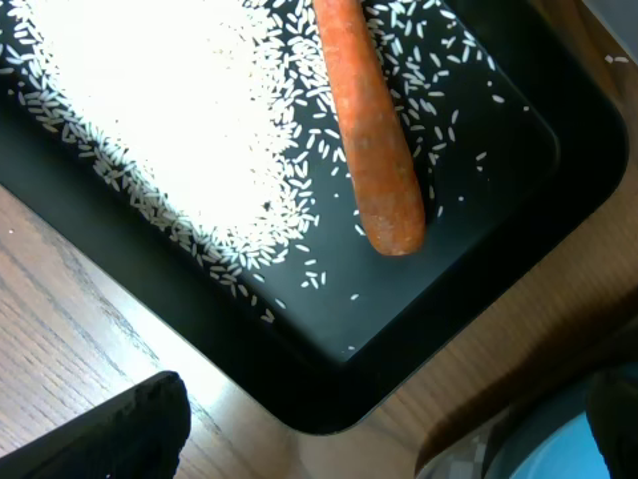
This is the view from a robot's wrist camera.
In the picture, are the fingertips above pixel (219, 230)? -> no
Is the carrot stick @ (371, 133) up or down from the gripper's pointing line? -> up
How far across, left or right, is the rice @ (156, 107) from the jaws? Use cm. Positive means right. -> -10.1
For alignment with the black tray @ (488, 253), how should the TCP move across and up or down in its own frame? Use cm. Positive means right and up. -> 5.0, -2.5
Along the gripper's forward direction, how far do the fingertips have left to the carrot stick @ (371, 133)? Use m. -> 0.108
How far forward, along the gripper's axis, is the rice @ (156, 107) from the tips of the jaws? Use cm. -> 12.7
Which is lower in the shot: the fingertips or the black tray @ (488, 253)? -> the fingertips
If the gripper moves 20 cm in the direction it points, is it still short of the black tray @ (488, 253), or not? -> no
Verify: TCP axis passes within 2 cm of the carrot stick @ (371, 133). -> no
